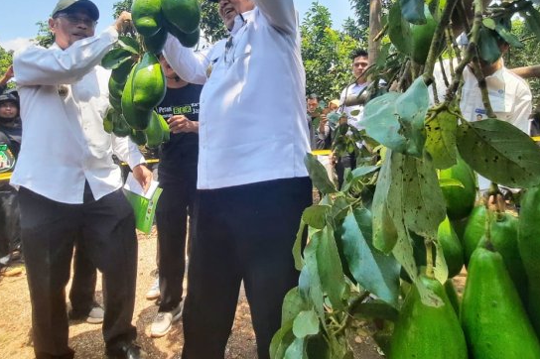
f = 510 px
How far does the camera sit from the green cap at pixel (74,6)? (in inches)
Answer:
Roughly 90.8 in.
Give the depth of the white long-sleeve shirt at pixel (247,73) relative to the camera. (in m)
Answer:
That's 1.710 m.
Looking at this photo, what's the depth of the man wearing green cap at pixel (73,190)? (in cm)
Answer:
217.5 cm, roughly.
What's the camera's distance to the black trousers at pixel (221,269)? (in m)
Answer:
Estimated at 1.736 m.
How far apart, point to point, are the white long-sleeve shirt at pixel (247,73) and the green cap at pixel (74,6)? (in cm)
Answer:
approx 108.6 cm
